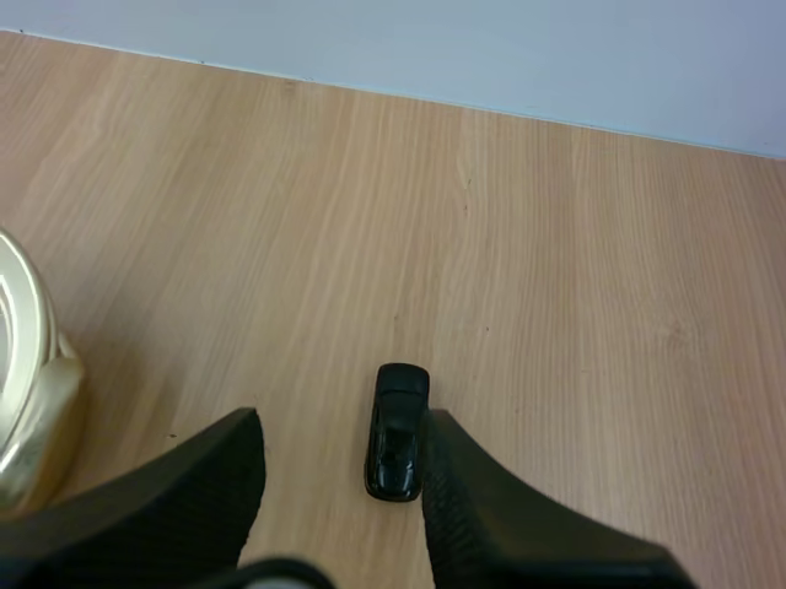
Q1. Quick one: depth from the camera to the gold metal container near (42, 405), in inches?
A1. 5.9 inches

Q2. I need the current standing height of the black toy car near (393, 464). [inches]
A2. 0.9 inches

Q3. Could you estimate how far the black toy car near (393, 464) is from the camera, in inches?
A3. 8.5 inches

